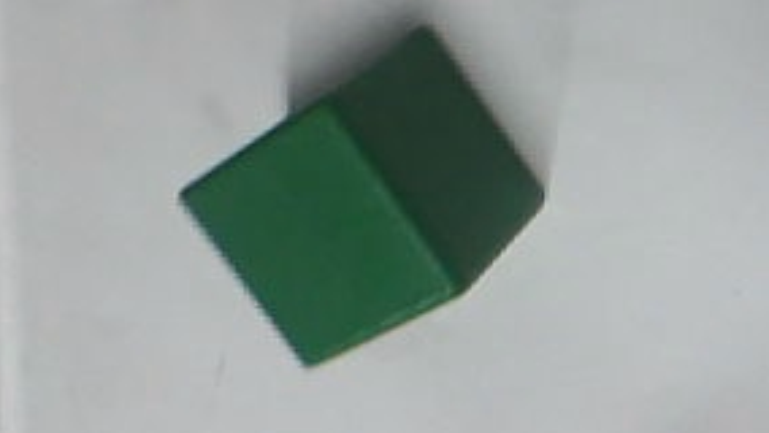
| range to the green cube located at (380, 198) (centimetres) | 26 |
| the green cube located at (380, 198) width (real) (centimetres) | 6 |
